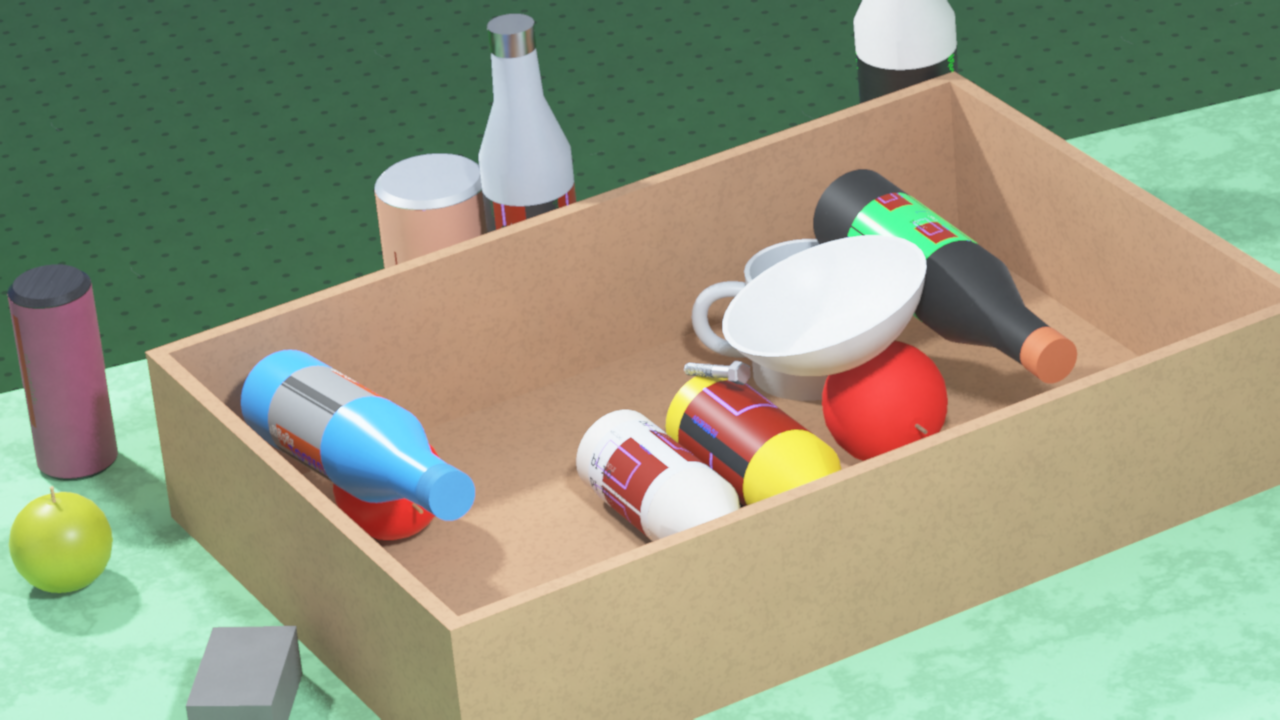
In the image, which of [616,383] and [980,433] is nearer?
[980,433]

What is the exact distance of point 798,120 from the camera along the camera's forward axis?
5467 mm

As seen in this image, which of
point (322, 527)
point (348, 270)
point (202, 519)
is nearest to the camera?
point (322, 527)

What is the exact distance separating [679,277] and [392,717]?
0.476 m

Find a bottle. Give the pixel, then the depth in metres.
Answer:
(953, 273), 3.016 metres

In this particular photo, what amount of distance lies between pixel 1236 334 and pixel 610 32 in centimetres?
280.7

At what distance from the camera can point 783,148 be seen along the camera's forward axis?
10.562ft

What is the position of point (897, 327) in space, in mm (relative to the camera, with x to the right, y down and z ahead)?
(156, -20, 2983)

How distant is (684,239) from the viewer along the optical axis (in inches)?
126.26

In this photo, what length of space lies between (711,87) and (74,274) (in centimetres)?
250.2

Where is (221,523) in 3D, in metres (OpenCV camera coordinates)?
(-0.257, 0.101, 3.017)

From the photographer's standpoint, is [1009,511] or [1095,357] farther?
[1095,357]

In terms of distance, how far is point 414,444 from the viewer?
2.899 meters

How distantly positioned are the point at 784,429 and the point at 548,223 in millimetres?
248

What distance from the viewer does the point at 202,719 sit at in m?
2.849

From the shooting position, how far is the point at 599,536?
3.028m

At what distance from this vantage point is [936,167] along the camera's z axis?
10.801 ft

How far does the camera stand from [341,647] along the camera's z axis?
9.505 feet
